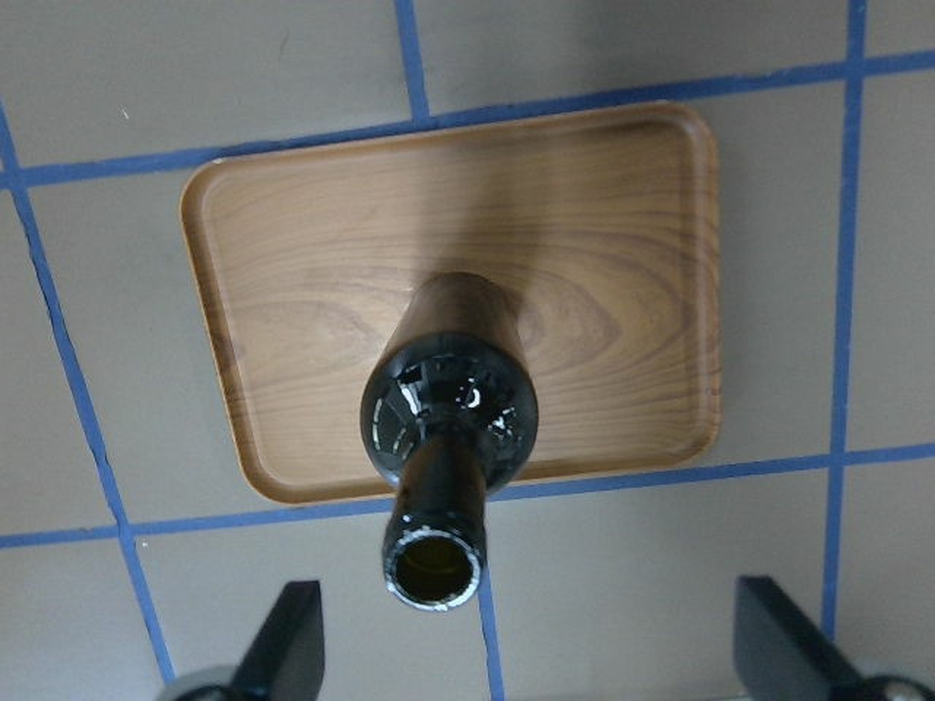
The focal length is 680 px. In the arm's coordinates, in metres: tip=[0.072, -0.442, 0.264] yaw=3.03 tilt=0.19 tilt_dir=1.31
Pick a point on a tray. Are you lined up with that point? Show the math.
Tray: at (586, 211)
Going straight down, the gripper lands at: (511, 434)
Error right in the picture ≈ 0.049 m
Error up in the picture ≈ 0.066 m
Picture right, in the arm's axes = (cos(yaw), sin(yaw)) = (cos(3.03), sin(3.03)) = (-0.994, 0.111)
Picture up, in the arm's axes = (-sin(yaw), cos(yaw)) = (-0.111, -0.994)
Move = error right · picture right + error up · picture up = 0.049 · (-0.994, 0.111) + 0.066 · (-0.111, -0.994) = (-0.056, -0.060) m
New position = tip + move = (0.072, -0.442) + (-0.056, -0.060) = (0.016, -0.502) m
Distance to move = √((-0.056)² + (-0.060)²) = 0.082 m
Lined up (within 0.02 m)? 0.082 ≥ 0.02, so no
